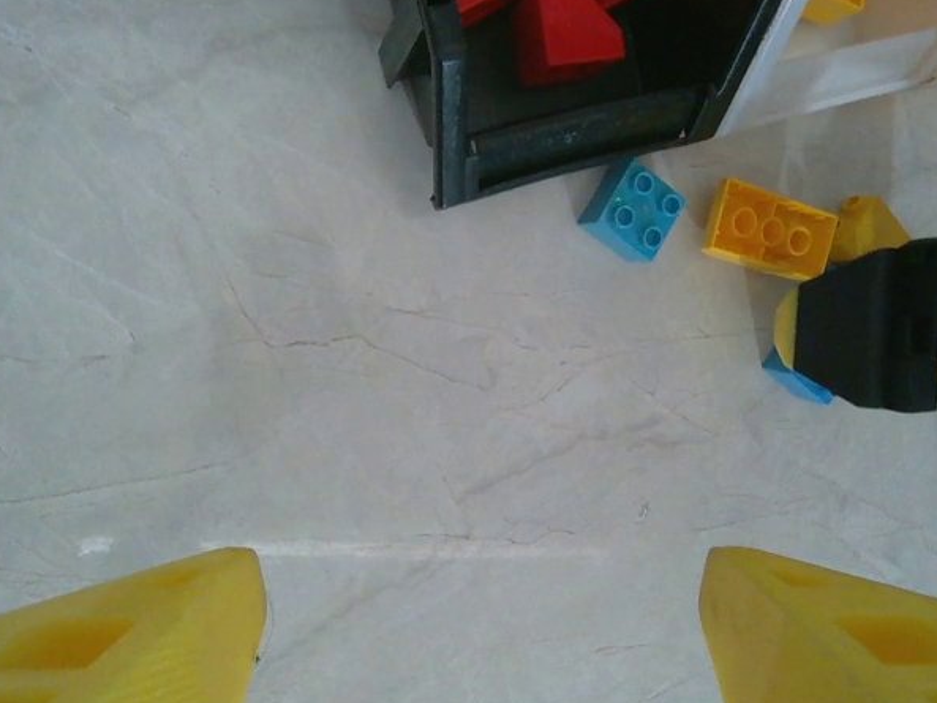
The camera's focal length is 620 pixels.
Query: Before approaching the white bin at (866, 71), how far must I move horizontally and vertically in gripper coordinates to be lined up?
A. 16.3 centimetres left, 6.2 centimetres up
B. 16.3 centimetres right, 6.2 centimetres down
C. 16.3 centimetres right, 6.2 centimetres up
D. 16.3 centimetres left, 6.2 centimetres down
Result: C
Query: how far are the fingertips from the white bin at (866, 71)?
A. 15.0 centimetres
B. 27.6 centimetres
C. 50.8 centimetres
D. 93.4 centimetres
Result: B
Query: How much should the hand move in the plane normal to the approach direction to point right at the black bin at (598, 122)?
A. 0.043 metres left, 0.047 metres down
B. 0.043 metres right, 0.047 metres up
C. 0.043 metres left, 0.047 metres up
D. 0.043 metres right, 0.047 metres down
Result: B
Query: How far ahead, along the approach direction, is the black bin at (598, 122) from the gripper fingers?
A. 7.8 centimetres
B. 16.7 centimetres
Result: B
